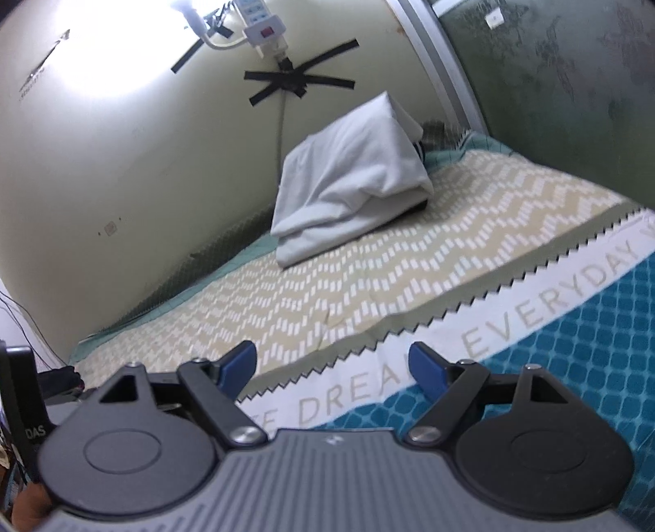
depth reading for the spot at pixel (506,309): 14.6 cm
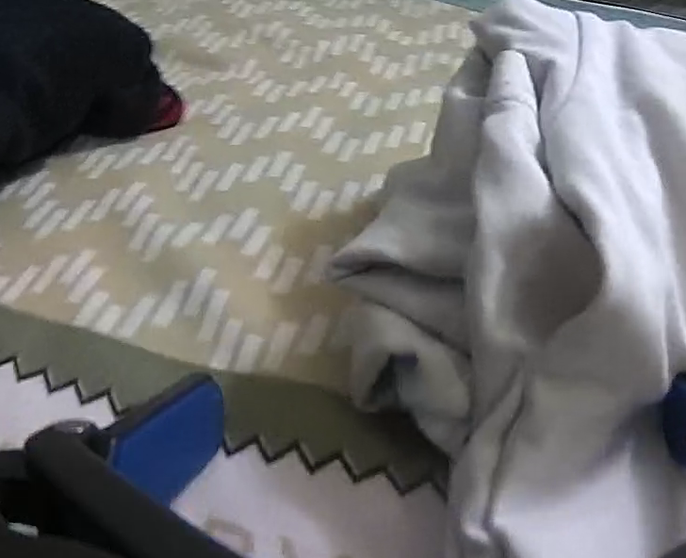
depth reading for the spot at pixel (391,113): 26.2 cm
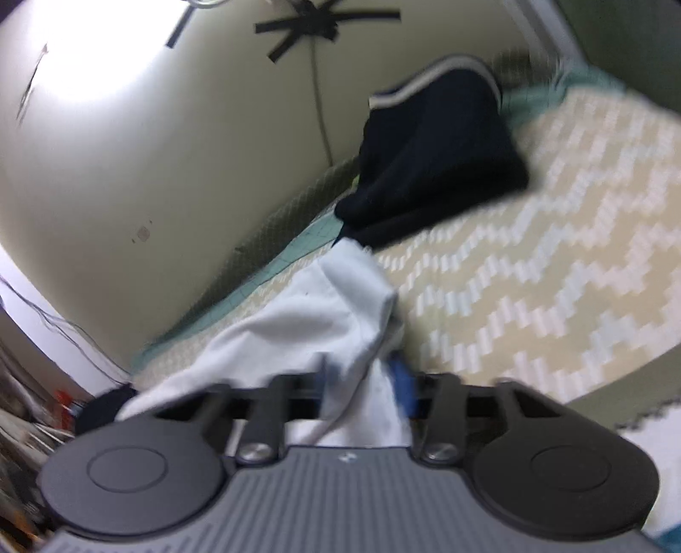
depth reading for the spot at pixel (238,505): 4.1 cm
